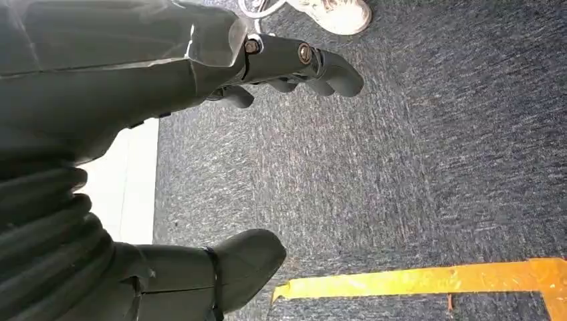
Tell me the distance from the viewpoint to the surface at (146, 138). 122.0 centimeters, roughly.
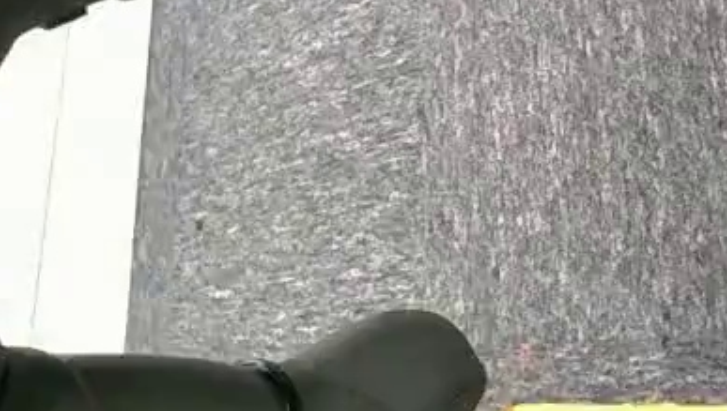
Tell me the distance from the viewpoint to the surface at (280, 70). 102.0 centimeters, roughly.
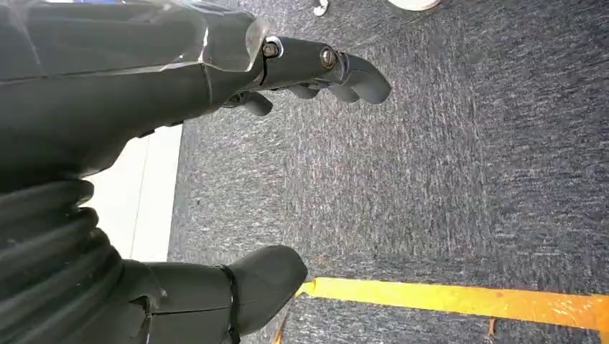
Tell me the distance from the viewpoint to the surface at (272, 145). 87.9 centimeters, roughly.
